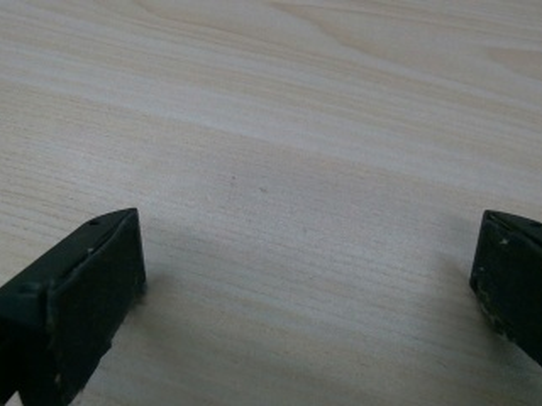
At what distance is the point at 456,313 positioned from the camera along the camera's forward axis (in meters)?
0.100

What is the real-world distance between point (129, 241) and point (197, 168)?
1.76 inches

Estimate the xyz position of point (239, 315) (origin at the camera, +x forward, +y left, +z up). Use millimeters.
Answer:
(100, 8, -30)

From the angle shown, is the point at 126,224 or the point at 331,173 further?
the point at 331,173

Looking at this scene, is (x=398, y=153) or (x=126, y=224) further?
(x=398, y=153)

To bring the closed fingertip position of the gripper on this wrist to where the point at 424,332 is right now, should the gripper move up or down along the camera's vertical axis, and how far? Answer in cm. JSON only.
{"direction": "down", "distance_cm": 2.8}

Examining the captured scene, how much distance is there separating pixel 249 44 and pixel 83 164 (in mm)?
78

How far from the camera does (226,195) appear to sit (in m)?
0.116

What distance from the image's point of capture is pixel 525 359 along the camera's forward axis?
94 mm

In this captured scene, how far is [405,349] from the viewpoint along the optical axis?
0.314 feet

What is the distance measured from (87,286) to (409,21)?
0.157 metres

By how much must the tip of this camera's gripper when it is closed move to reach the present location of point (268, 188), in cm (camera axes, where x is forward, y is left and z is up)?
(0.5, 1.1, 1.1)

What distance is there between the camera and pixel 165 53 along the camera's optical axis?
0.476 feet

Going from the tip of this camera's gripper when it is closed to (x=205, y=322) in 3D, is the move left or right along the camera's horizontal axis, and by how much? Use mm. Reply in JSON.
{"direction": "left", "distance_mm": 28}

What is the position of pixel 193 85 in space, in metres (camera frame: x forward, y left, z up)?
(0.137, 0.029, 0.044)

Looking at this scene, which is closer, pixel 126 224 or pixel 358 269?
pixel 126 224

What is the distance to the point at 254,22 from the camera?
0.504ft

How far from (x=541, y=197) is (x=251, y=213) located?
0.306 feet

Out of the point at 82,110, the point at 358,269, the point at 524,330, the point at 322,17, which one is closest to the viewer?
the point at 524,330

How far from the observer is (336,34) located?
150 millimetres

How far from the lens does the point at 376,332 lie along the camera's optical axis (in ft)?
0.320

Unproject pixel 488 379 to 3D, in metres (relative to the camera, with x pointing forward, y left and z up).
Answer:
(0.093, -0.056, -0.045)

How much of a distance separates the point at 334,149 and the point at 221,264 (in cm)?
5.4

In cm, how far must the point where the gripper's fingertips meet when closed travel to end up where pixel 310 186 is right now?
1.3

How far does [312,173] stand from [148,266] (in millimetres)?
58

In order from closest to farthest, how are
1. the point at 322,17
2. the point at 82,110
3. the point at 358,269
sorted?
the point at 358,269, the point at 82,110, the point at 322,17

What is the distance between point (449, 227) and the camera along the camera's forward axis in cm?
11.2
